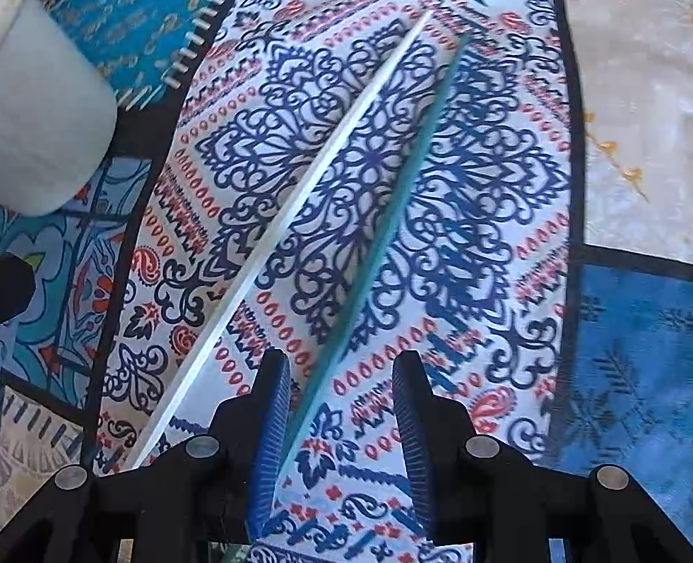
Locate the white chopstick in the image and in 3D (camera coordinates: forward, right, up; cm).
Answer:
[288, 212], at (15.2, -2.0, 2.4)

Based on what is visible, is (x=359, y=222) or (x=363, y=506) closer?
(x=363, y=506)

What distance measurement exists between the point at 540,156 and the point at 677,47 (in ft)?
0.387

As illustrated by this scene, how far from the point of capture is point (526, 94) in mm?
151

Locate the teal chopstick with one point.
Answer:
[392, 217]

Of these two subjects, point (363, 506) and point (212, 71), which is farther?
point (212, 71)

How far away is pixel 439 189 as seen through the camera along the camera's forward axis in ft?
0.496

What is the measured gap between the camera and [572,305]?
0.442 ft

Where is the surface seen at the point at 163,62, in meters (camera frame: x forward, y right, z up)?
(0.187, -0.093, 0.110)

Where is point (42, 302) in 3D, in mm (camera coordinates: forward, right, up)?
(165, -139, -12)

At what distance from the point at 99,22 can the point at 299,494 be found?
0.283 meters

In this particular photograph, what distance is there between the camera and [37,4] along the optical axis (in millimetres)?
115

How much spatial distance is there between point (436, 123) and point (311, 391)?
108mm

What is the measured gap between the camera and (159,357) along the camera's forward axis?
0.151 meters

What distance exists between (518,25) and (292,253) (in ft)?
0.473

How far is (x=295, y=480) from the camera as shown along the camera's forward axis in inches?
5.33

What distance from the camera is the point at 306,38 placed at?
0.173 metres

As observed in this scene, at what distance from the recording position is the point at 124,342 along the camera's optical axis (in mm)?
154
